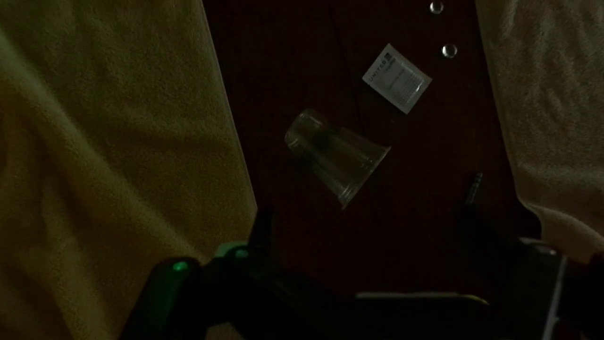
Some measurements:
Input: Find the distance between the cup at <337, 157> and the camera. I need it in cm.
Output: 41.0 cm
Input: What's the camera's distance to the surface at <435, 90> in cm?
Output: 47.8 cm
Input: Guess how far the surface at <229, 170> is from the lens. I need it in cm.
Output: 43.9 cm
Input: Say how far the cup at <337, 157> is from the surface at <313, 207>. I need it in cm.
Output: 8.1 cm
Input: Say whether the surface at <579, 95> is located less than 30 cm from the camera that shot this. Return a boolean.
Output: false
